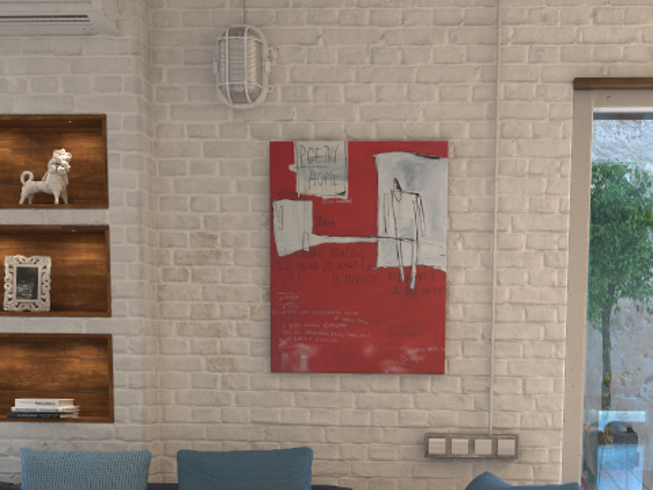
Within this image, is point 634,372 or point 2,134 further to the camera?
point 2,134

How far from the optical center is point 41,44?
17.2 feet

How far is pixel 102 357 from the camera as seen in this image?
5.28 m

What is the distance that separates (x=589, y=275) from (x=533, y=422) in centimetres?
67

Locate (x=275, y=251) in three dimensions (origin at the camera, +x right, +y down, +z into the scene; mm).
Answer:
(-214, 32, 5184)

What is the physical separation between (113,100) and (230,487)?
1.68 metres

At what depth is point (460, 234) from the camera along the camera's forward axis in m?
5.11

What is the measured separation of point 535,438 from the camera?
16.4ft

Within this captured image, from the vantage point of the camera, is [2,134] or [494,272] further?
[2,134]

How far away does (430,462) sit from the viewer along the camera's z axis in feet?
16.5

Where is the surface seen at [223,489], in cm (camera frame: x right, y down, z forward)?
(-40, 92, 454)

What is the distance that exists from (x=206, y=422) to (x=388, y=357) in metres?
0.85

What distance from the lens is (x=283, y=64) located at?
529cm

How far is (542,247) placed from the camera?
5.06 meters

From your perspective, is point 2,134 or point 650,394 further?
point 2,134

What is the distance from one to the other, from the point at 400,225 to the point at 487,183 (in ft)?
1.31

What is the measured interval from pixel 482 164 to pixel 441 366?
85cm

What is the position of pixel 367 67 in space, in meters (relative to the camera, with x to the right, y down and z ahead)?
(0.18, -0.71, 5.24)

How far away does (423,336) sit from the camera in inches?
199

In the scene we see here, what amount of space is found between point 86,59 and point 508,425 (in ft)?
7.47

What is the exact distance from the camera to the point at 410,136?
5185 mm
